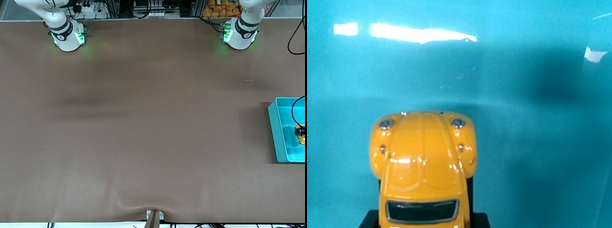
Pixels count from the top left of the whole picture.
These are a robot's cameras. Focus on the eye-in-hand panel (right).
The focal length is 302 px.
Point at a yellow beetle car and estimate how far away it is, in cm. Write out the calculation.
Location: (423, 199)
Endpoints: (379, 210), (472, 209)
Apparent span = √((472 − 379)² + (210 − 209)²) = 93 px
True span ≈ 3.9 cm
Depth = focal length × true span / apparent span = 302 × 3.9 / 93 = 12.7 cm
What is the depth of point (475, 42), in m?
0.18
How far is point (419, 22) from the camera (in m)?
0.18
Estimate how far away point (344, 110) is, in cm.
20.0
